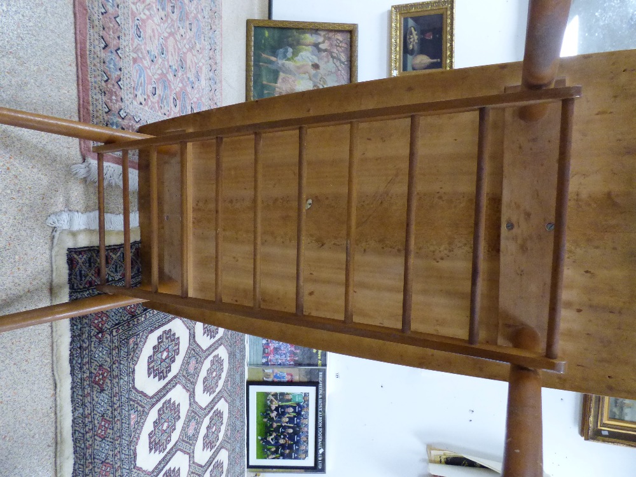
Camera-to-gold ornate frame at [296, 26] range? Roughly is fine. Answer: I'd say 176 cm.
Give me the range from the camera to the wooden dowel spindle at [559, 227]. Roughly is fine. Answer: 50 cm from the camera.
quick q: the wooden slat at [356, 116] under 30 cm from the cam? Answer yes or no. Answer: No.
From the camera's point of view, is the spot at pixel [283, 248] or the spot at pixel [448, 156] farther away? Answer: The spot at pixel [283, 248] is the farther one.
